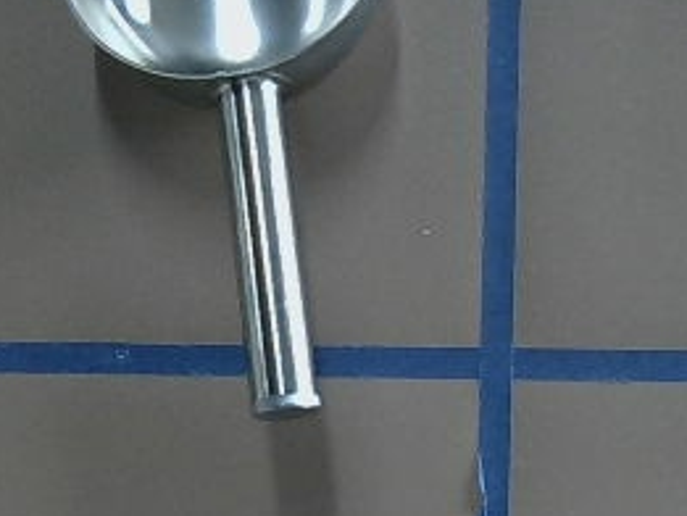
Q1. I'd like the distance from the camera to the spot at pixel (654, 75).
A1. Looks like 384 mm.

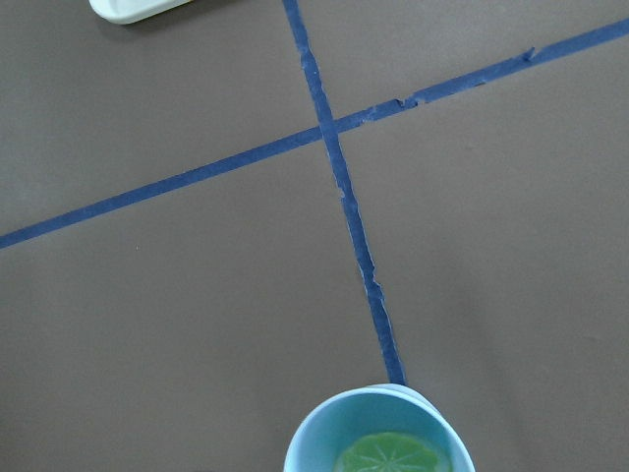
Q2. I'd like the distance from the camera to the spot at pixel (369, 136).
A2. Looks like 293 mm.

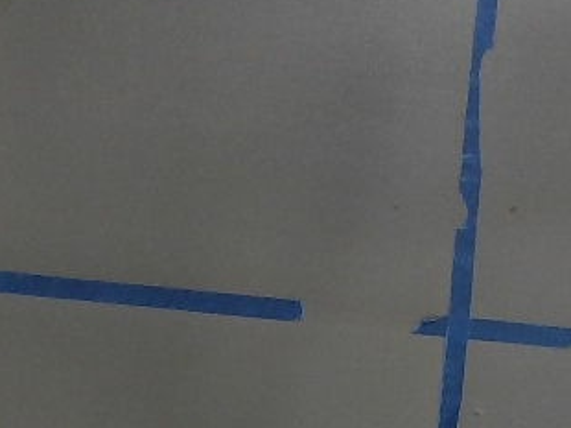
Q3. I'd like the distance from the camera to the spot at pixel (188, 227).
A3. Looks like 396 mm.

